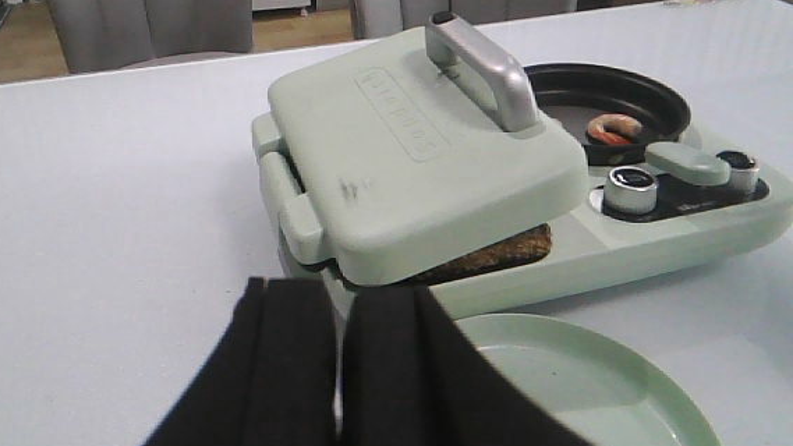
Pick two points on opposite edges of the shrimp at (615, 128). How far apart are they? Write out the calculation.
Actual span ≈ 4.3 cm
Opposite edges: (587, 128), (641, 128)
Span in the image = 641 − 587 = 54 px
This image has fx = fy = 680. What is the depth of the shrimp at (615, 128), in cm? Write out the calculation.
Distance from the camera = focal length × actual span ÷ span in the image = 680 × 4.3 ÷ 54 = 54.1 cm
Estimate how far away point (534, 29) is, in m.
0.970
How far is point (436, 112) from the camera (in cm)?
47.5
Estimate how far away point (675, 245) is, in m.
0.453
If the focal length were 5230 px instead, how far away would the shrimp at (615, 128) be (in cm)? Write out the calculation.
Distance from the camera = focal length × actual span ÷ span in the image = 5230 × 4.3 ÷ 54 = 416.5 cm
